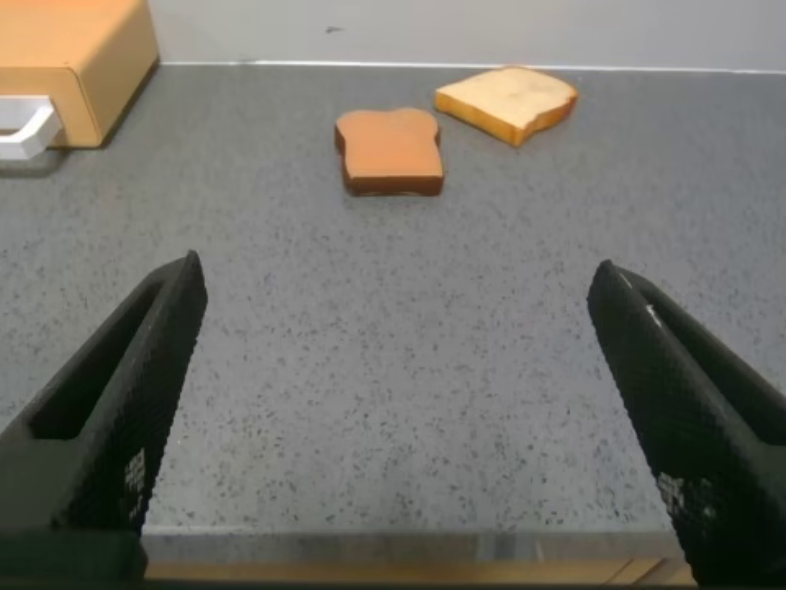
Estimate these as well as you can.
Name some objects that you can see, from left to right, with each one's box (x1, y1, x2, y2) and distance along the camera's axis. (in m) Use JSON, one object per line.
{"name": "brown toy bread slice", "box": [336, 108, 444, 197], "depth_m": 0.460}
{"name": "yellow bread slice", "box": [436, 67, 578, 148], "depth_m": 0.533}

